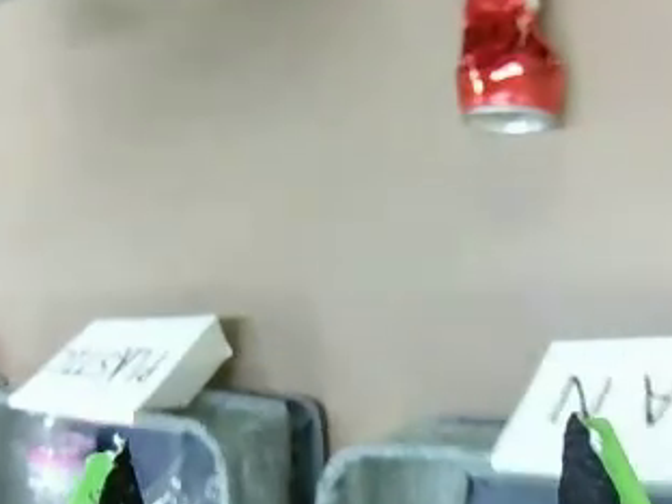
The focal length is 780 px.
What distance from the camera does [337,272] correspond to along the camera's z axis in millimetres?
493

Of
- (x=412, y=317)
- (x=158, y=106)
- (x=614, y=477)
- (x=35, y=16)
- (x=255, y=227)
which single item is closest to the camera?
(x=614, y=477)

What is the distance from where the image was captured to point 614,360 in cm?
35.7

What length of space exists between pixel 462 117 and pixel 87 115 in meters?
0.336

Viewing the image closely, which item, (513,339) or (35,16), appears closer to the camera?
(513,339)

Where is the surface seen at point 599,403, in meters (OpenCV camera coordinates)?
(0.118, 0.067, 0.336)

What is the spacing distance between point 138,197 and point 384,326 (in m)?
0.232

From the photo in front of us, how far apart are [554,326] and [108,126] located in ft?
1.277

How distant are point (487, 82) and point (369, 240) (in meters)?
0.131

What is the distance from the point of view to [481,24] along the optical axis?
407 mm

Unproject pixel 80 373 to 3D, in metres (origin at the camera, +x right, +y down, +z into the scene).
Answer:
(-0.170, 0.081, 0.504)

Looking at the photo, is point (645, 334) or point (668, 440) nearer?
point (668, 440)

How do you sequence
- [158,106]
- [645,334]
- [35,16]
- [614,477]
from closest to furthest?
[614,477]
[645,334]
[158,106]
[35,16]

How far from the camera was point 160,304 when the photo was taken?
57.1cm

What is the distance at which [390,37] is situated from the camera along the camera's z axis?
48.4 cm

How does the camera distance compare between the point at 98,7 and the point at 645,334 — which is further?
the point at 98,7

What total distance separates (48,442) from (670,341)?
42.7 centimetres

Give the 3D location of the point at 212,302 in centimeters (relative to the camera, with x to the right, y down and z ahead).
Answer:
(-8.7, 3.5, 54.6)

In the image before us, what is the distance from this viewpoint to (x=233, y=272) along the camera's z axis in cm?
53.7

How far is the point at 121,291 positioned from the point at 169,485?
0.507ft

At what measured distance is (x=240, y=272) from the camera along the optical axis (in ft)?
1.753

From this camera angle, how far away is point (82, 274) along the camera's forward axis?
2.038ft

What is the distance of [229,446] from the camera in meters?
0.412
